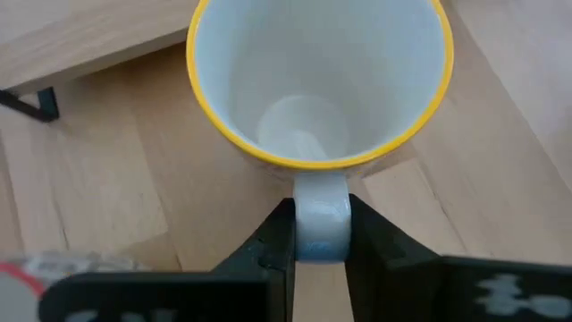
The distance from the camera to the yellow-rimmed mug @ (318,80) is 139 millimetres.
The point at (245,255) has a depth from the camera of 62 millimetres.
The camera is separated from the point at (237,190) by 200 millimetres.
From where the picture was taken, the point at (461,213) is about 197 millimetres away.
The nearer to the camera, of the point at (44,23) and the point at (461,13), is the point at (44,23).
